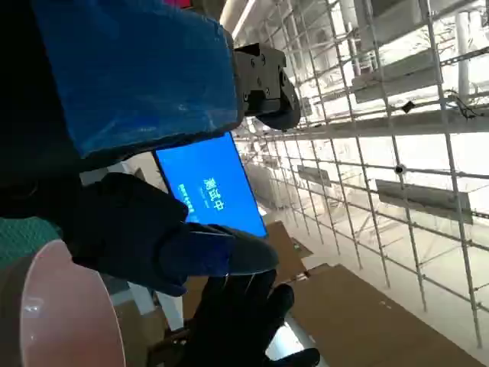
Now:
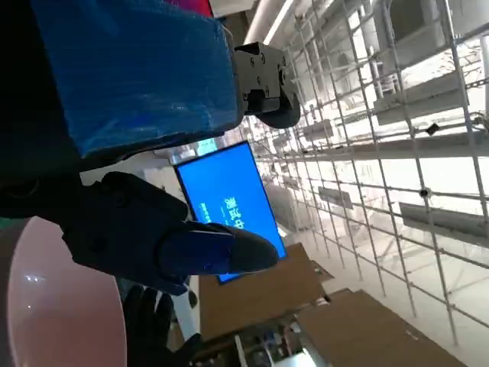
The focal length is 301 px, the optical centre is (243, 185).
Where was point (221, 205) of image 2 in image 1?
[200, 185]
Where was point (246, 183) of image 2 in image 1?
[225, 163]
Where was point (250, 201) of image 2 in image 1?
[230, 181]
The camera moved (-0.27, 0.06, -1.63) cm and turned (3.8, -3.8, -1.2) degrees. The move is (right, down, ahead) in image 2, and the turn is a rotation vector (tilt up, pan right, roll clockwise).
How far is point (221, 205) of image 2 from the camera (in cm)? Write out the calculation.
Same point in image 1: (200, 185)
Lens distortion: small
Corrected for the turn = (200, 185) rotated by (-3.8, 3.8, 1.2) degrees = (220, 204)
Parallax in x = 220 - 221 = -1 px, too small to triangulate
Depth ~ 135.8 cm
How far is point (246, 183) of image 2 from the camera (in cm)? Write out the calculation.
Same point in image 1: (225, 163)
Lens distortion: small
Corrected for the turn = (225, 163) rotated by (-3.8, 3.8, 1.2) degrees = (245, 183)
Parallax in x = 245 - 246 = -1 px, too small to triangulate
Depth ~ 138.9 cm
